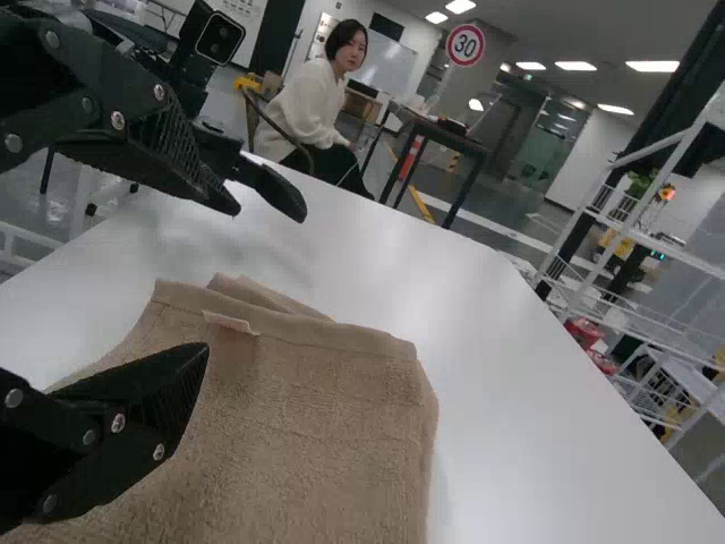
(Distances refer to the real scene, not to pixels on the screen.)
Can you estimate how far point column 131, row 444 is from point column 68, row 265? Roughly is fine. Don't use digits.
twenty-seven centimetres
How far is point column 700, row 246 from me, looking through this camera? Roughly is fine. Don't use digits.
two hundred twenty-eight centimetres
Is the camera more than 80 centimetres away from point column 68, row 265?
no
